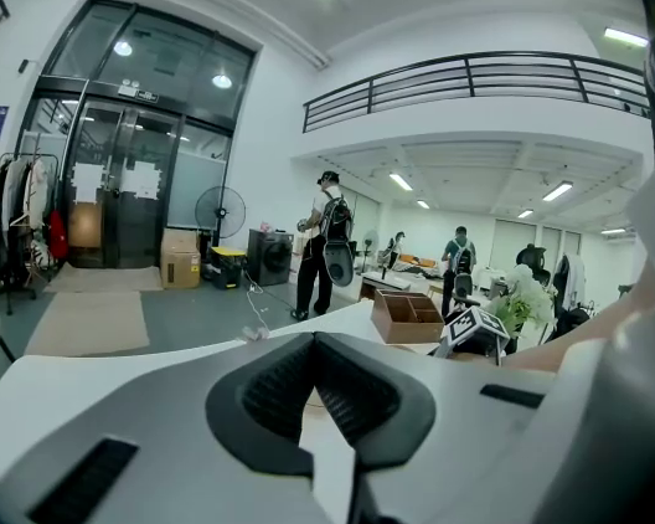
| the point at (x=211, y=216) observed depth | 276.4 cm |
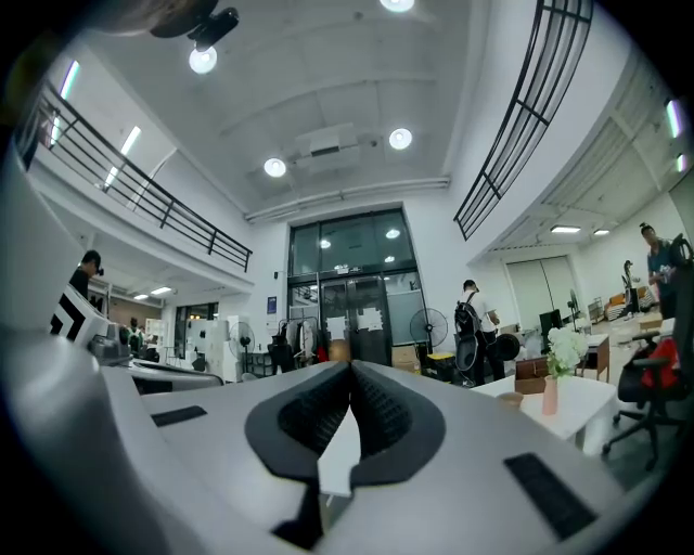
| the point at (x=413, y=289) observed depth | 407.7 cm |
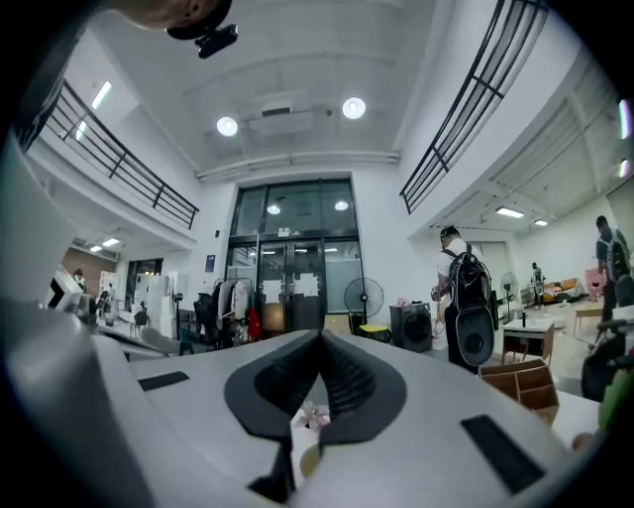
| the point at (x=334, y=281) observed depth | 364.4 cm |
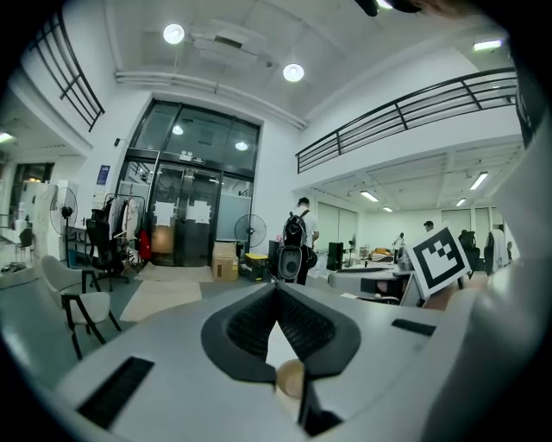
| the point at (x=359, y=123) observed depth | 237.1 cm |
